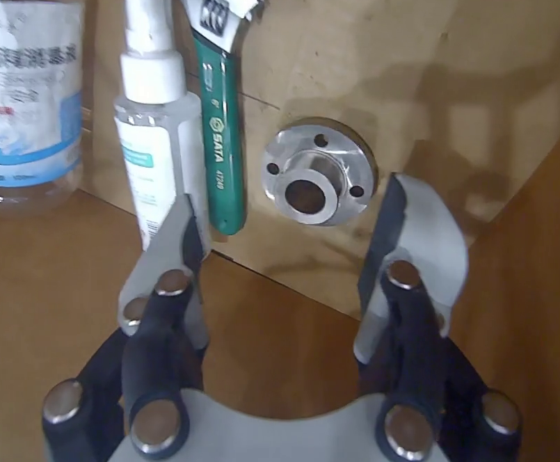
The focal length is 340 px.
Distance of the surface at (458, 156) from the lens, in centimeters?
Approximately 13 cm.
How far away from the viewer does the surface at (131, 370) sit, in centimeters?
The camera is 7 cm from the surface at (131, 370).
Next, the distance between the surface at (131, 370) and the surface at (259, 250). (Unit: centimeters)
It's about 13 cm.
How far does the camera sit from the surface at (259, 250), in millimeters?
Somewhere near 199 mm.
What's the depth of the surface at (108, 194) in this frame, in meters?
It's roughly 0.22 m from the lens.
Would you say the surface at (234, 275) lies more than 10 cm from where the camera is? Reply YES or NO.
YES
